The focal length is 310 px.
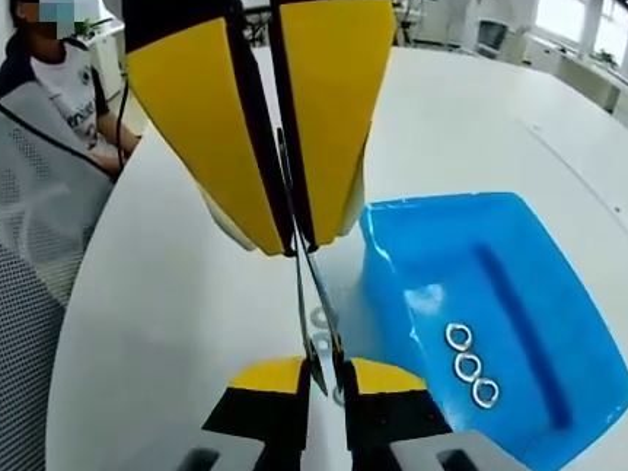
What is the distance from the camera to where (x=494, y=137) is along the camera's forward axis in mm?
352

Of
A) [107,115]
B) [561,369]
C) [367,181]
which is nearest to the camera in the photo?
[561,369]

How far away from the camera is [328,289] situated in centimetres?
19.7

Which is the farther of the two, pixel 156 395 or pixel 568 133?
pixel 568 133

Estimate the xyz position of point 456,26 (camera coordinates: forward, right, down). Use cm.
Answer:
(332.5, 201.3, -297.2)

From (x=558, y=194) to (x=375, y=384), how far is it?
33.3 centimetres

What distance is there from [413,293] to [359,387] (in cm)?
11.8

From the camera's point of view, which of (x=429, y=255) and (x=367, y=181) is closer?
(x=429, y=255)

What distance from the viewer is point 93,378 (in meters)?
0.144

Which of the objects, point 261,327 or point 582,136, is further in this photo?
point 582,136

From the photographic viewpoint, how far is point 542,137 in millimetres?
365

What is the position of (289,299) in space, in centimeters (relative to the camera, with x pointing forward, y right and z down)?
(19.2, -1.6, 4.1)

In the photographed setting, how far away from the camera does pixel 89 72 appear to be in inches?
23.47

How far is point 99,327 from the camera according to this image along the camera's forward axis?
16.9 centimetres

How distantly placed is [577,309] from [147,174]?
383 millimetres

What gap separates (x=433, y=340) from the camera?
0.550 feet

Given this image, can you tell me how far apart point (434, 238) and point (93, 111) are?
0.868 m

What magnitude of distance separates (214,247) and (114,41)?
3782mm

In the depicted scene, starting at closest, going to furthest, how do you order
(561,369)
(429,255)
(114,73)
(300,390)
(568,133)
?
(300,390) → (561,369) → (429,255) → (568,133) → (114,73)

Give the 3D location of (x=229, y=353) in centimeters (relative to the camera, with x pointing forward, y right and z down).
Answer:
(16.6, -4.9, 6.9)

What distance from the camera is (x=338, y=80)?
48 mm

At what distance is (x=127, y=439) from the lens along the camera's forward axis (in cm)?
12.2

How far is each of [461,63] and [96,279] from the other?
0.856 meters
